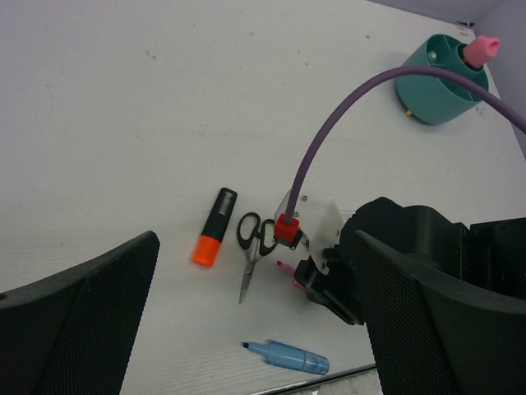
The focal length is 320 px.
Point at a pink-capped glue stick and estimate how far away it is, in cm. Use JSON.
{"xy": [482, 49], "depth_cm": 51.2}
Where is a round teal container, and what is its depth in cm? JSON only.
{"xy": [436, 100], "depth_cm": 56.0}
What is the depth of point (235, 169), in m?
0.450
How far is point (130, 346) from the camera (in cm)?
12.0
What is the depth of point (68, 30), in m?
0.429
